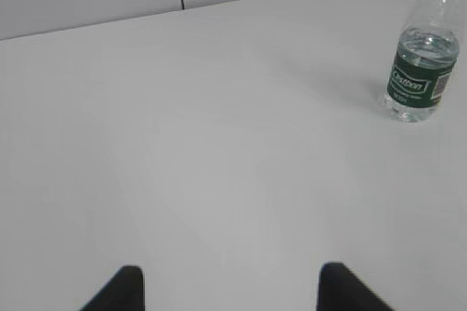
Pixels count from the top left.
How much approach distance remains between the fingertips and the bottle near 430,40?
37.1 centimeters
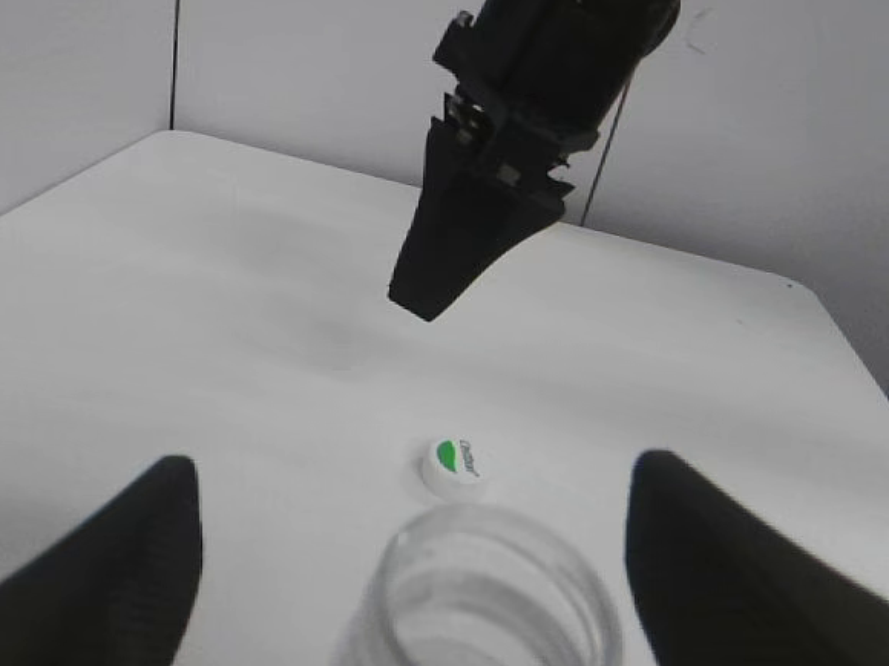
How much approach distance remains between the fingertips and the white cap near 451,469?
19.5 centimeters
